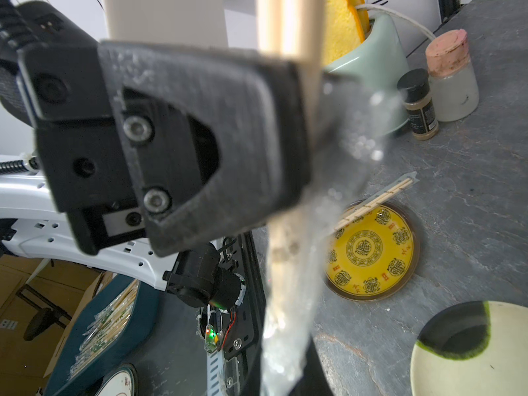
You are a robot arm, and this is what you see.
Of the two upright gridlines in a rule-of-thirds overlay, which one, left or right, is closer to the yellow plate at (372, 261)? Right.
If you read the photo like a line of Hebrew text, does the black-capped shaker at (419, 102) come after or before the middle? Before.
